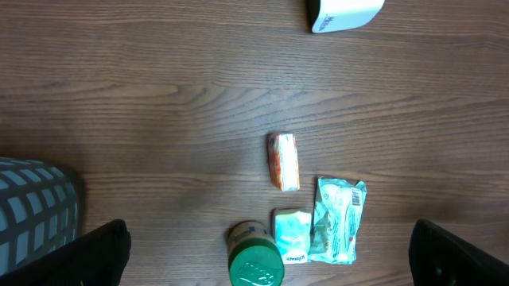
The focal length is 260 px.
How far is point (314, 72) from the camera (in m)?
0.38
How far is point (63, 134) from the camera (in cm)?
34.3
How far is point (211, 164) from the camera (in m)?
0.37
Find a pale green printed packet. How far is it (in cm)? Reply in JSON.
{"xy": [339, 195], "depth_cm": 37.1}
